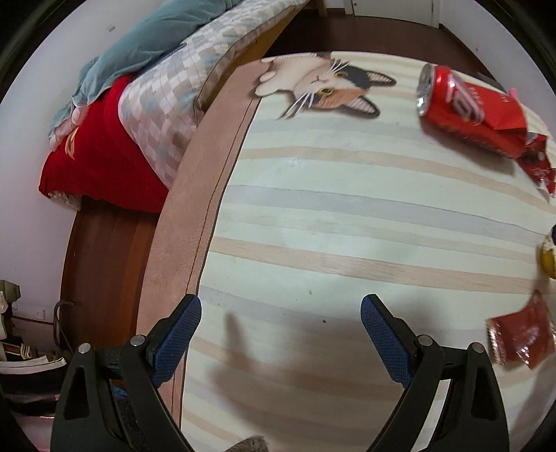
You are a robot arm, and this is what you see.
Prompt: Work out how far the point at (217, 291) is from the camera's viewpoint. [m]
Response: 0.154 metres

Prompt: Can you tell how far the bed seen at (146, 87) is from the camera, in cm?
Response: 23.8 centimetres

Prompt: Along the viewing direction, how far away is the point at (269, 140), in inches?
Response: 7.2 inches

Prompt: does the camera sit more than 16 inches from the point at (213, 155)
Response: nope

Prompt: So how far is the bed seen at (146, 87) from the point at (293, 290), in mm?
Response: 381 millimetres

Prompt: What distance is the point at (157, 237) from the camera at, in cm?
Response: 18.8 centimetres

